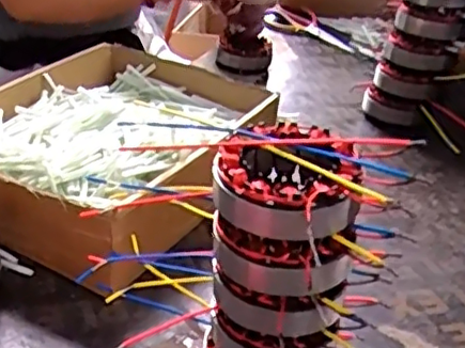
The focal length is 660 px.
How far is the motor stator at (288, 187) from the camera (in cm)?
40.1
